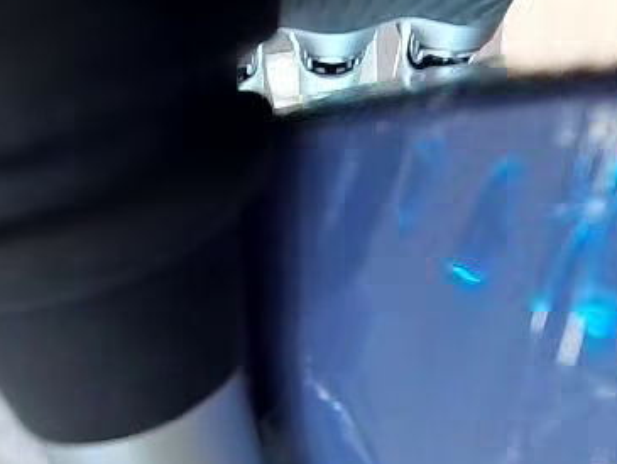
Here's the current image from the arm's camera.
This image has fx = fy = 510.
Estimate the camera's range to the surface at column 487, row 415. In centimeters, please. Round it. Its depth is about 7 cm.
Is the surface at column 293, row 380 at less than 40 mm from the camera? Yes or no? No
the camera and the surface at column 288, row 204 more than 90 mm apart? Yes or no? No
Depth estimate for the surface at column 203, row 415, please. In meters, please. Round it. It's about 0.06 m away.
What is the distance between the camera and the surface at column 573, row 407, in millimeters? The depth is 60 mm.
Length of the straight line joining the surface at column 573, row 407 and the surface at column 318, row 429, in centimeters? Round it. 3 cm
